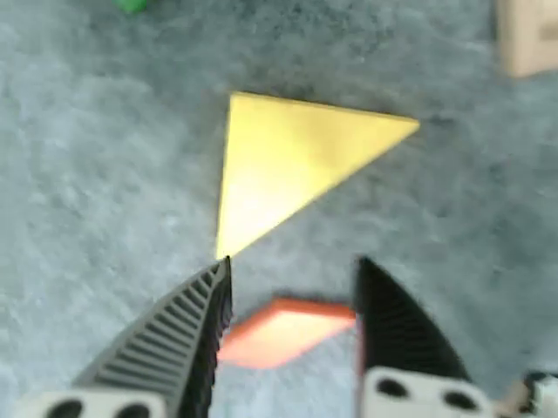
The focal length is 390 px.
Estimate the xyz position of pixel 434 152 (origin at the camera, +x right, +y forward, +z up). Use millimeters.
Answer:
(63, 159, 23)

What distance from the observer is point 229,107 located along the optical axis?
0.15 meters

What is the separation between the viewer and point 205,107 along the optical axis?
0.479 feet

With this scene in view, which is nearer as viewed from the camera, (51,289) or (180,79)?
(180,79)

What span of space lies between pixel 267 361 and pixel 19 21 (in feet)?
0.56

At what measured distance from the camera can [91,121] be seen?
5.76 inches

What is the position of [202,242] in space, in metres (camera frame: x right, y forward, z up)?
(-0.033, 0.171, -0.014)

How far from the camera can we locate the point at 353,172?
0.16 metres

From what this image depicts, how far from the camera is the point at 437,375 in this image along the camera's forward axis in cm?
7.9

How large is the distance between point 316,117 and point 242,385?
0.482 ft

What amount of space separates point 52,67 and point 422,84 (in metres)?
0.13

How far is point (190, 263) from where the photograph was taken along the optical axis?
17.6cm

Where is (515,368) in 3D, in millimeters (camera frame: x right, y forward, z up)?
(130, 216, -87)

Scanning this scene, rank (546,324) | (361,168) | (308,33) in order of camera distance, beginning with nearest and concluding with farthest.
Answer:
1. (308,33)
2. (361,168)
3. (546,324)

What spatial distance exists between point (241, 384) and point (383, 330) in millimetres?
141

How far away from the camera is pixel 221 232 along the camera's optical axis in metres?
0.17

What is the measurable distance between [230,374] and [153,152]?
4.86 inches

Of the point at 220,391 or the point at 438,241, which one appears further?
the point at 220,391

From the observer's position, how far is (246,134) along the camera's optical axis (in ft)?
0.48

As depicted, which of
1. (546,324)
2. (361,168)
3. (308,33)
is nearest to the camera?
(308,33)

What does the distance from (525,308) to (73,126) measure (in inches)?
8.70

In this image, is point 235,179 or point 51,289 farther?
point 51,289

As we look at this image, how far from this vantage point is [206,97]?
0.14 metres
